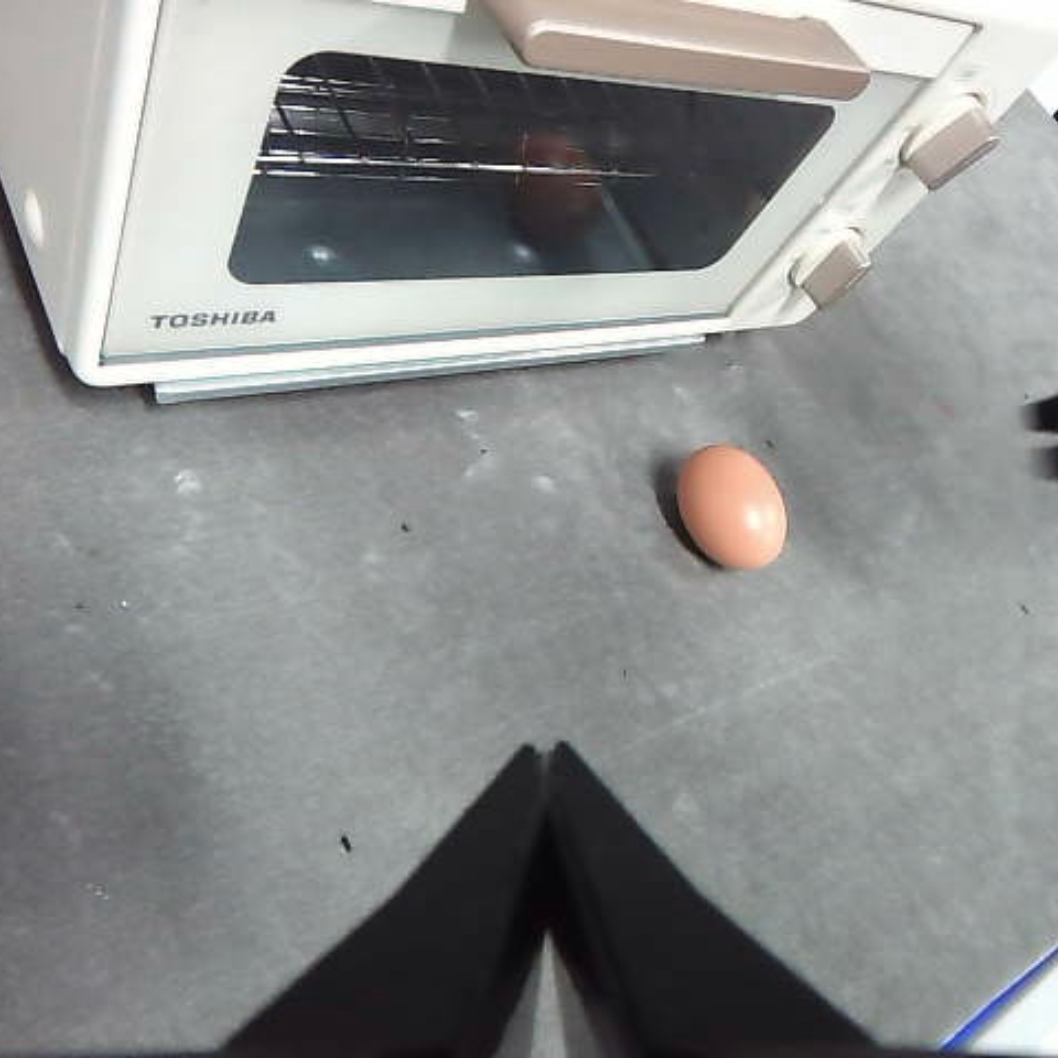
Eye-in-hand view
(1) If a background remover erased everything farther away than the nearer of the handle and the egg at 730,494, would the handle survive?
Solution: yes
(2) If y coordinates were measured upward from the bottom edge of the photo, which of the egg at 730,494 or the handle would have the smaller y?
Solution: the egg
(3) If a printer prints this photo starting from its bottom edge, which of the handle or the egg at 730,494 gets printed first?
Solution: the egg
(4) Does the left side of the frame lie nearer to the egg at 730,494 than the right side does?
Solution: no
